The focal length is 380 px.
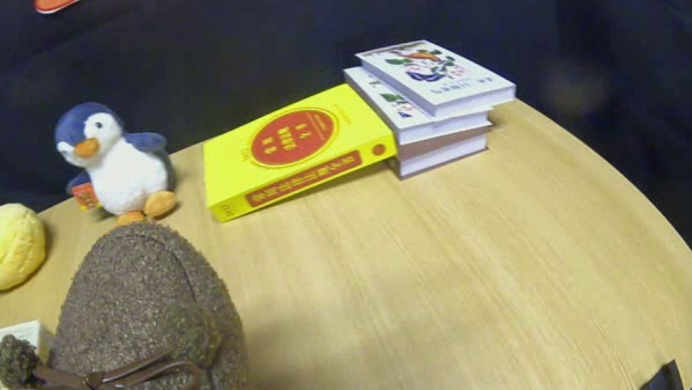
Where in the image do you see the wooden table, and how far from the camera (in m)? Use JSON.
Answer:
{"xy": [476, 330], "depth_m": 0.343}

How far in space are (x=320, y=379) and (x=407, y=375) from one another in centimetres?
8.3

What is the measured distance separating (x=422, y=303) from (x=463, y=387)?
0.11 meters

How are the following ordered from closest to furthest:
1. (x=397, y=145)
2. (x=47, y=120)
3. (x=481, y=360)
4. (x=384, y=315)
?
(x=481, y=360), (x=384, y=315), (x=397, y=145), (x=47, y=120)

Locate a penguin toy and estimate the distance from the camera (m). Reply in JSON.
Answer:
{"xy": [119, 164], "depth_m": 0.472}

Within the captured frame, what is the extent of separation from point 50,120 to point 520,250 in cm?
85.5

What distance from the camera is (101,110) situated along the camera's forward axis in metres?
0.45

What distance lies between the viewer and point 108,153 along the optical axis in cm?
45.8

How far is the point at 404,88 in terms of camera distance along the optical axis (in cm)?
55.1

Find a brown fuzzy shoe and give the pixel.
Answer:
(142, 330)

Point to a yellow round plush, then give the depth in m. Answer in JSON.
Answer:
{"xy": [4, 247], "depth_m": 0.399}

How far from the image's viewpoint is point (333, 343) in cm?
35.1

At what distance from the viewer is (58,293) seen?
1.389ft

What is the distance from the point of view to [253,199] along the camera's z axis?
1.607ft

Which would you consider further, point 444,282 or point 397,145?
point 397,145

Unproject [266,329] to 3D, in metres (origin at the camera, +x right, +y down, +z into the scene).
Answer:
(-0.079, 0.161, 0.369)

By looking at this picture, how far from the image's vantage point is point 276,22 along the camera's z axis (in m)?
0.62

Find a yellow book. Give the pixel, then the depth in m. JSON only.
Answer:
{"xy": [291, 151], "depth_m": 0.514}

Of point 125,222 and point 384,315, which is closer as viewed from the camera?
point 384,315

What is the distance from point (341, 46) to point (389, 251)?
1.583 ft

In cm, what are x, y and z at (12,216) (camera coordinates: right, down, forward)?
(-51.9, 2.2, 42.9)

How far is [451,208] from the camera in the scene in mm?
468
